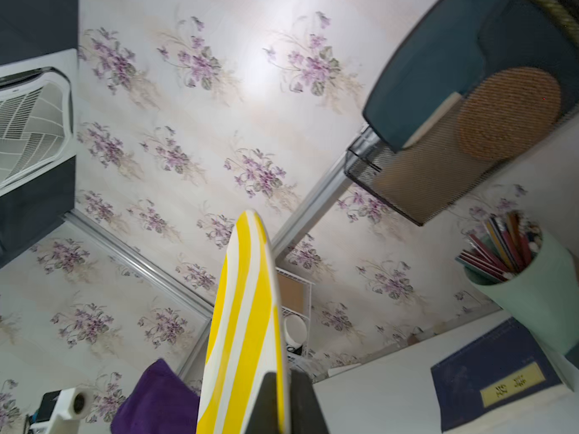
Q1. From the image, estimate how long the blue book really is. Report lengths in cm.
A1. ~18.0 cm

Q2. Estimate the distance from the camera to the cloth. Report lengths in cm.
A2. ~31.8 cm

